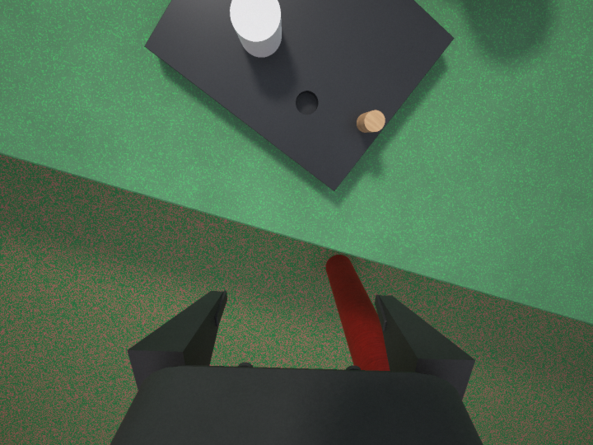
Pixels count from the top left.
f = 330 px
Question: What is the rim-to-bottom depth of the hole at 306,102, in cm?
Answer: 1.4

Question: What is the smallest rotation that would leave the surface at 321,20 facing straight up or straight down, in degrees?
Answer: 0

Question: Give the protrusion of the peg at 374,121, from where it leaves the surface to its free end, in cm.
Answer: 3.2

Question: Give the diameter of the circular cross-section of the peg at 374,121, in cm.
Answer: 1.7

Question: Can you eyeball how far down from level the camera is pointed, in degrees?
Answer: 75

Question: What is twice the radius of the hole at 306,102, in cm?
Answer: 2.1

